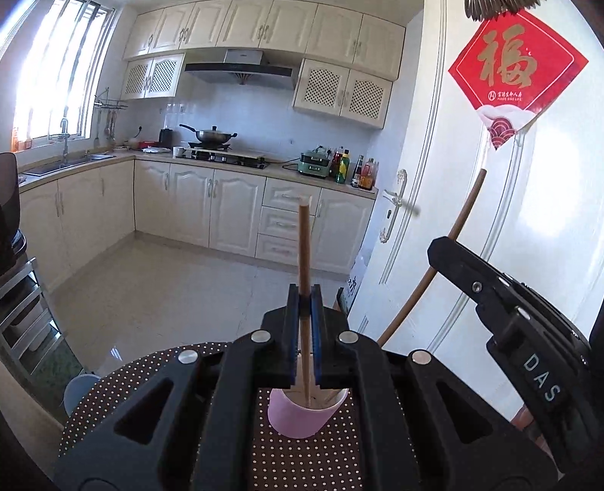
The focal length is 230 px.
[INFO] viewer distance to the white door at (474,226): 38 cm
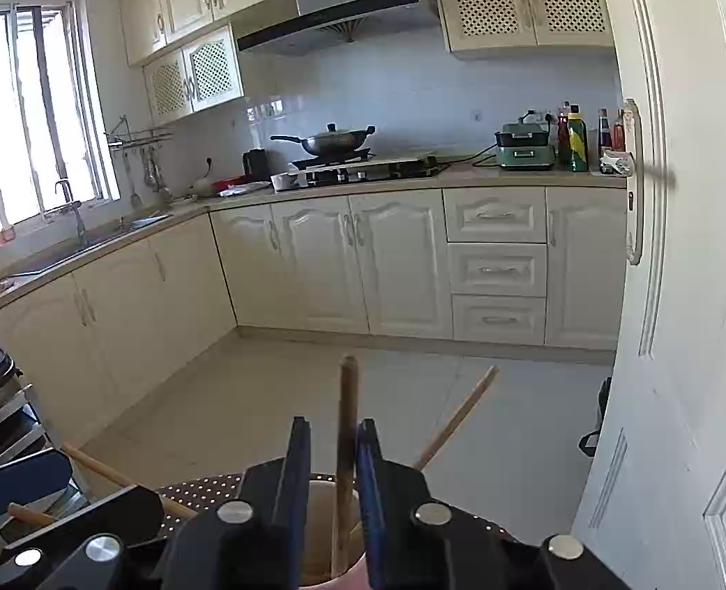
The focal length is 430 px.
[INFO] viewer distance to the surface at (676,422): 40 cm
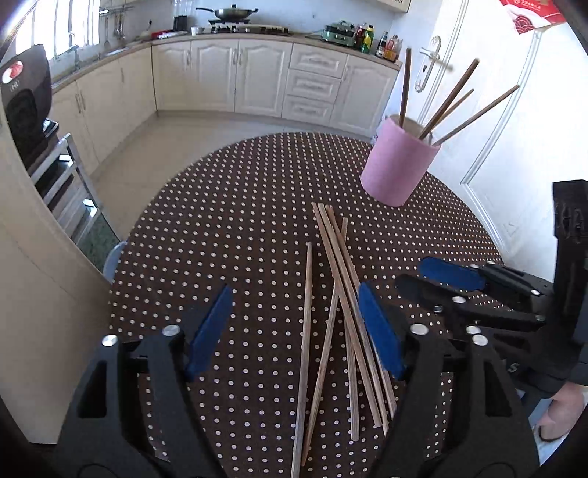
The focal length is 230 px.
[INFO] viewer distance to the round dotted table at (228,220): 24 cm
